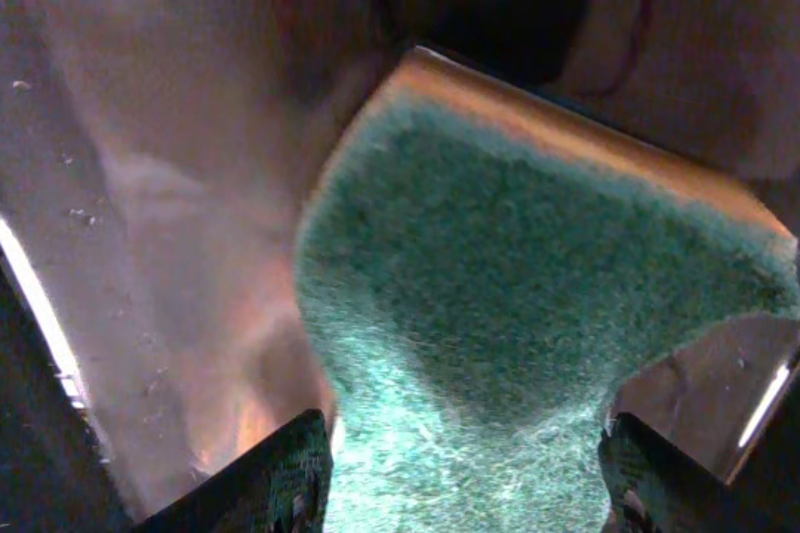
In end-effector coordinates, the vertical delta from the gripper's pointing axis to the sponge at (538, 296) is 3.7 centimetres up.
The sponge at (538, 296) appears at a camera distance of 7.2 centimetres.
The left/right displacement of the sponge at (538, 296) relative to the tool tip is 1.1 centimetres to the right.
